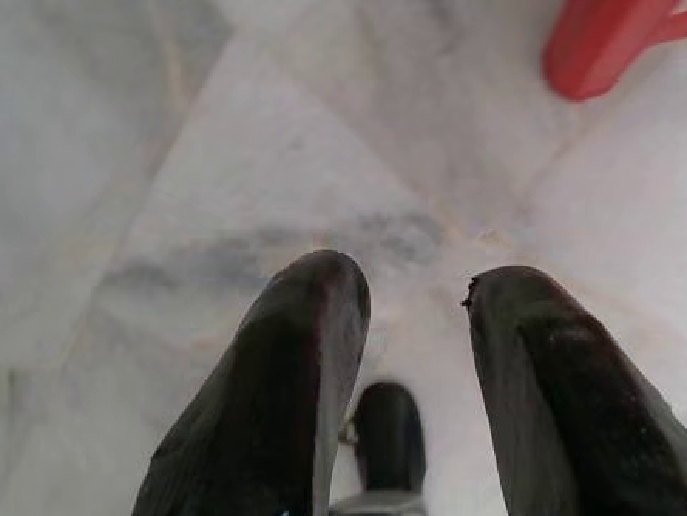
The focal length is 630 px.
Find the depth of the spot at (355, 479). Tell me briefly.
The camera sees the spot at (355, 479) at a depth of 0.651 metres.

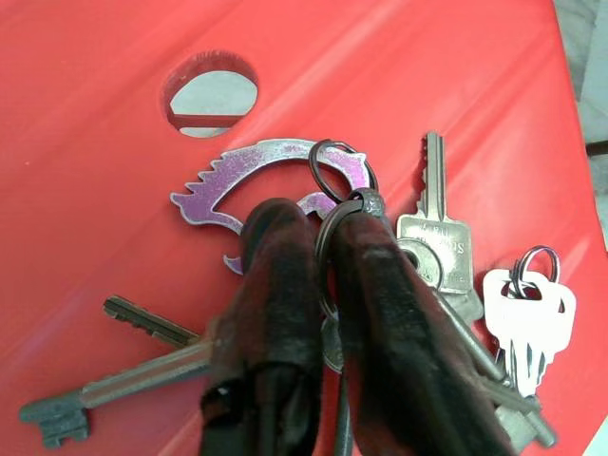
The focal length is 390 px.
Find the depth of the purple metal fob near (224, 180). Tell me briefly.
The camera sees the purple metal fob near (224, 180) at a depth of 0.118 metres.

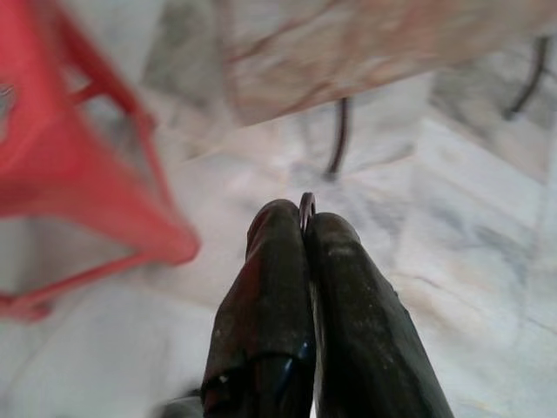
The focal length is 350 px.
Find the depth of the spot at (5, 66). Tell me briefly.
The camera sees the spot at (5, 66) at a depth of 0.270 metres.

